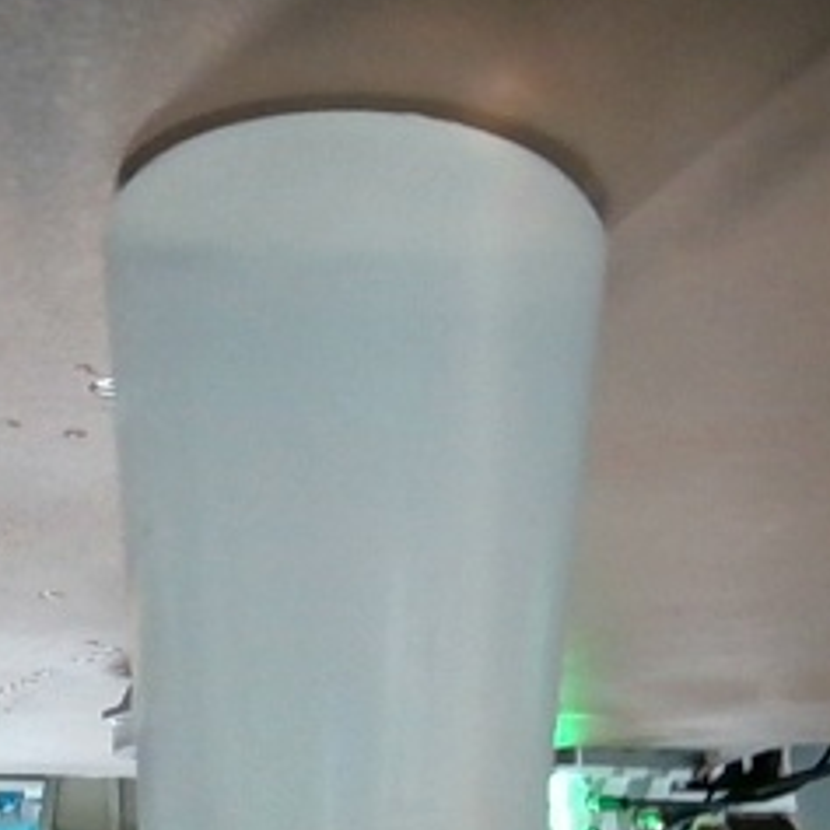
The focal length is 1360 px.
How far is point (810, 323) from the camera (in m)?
0.235
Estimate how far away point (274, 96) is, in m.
0.165
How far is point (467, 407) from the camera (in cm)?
17.1
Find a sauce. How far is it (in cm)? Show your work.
Location: (358, 544)
Endpoints: (138, 633), (562, 633)
Size in the image = 562 - 138 = 424 px
Actual size: about 5.6 cm
Depth = focal length * actual size / size in the image = 1360 * 5.6 / 424 = 18.0 cm
